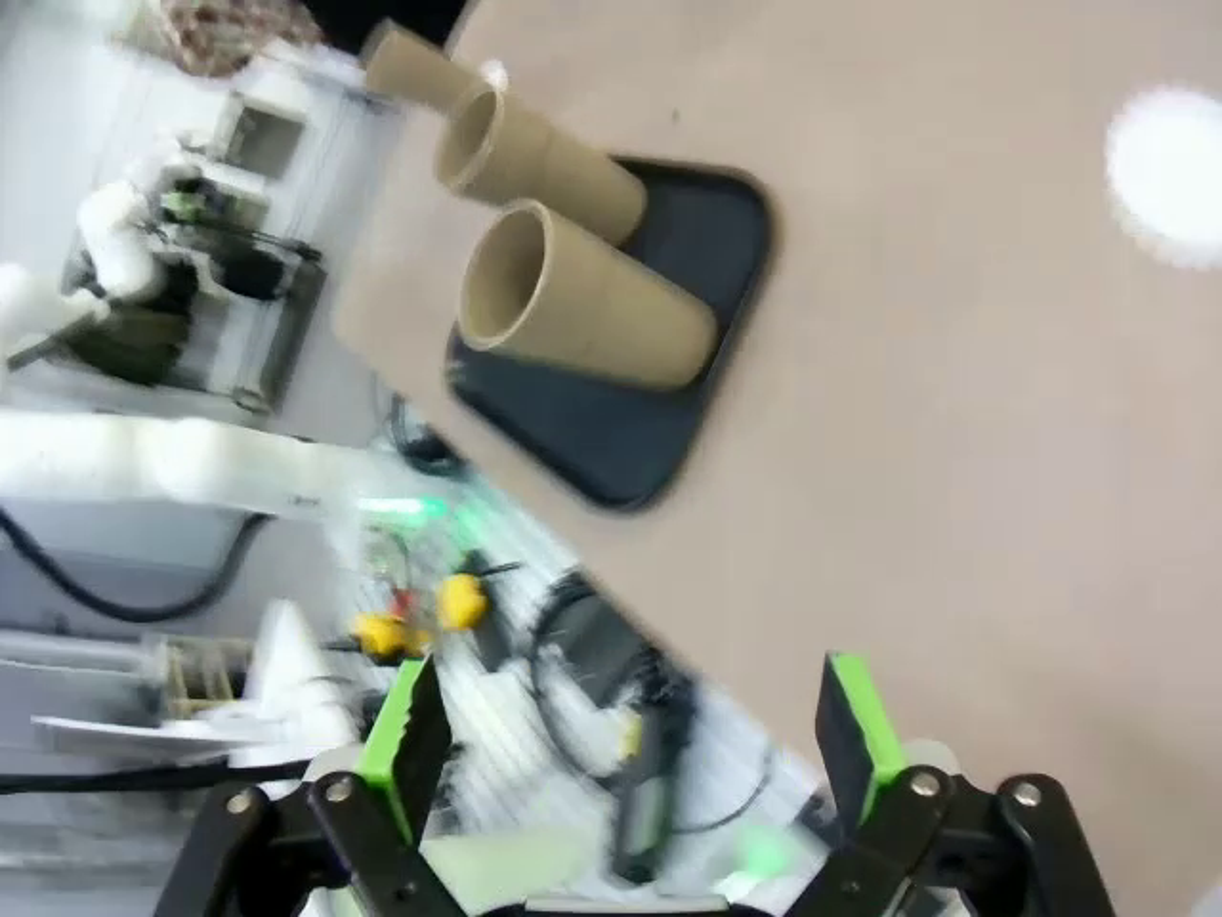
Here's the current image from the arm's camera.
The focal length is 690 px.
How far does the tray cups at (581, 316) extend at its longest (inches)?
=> about 6.6 in
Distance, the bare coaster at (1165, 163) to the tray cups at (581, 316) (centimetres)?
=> about 34.5 cm
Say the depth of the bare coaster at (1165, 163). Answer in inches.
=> about 10.1 in
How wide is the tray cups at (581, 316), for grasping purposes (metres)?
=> about 0.078 m
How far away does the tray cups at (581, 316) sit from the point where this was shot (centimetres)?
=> about 37.4 cm
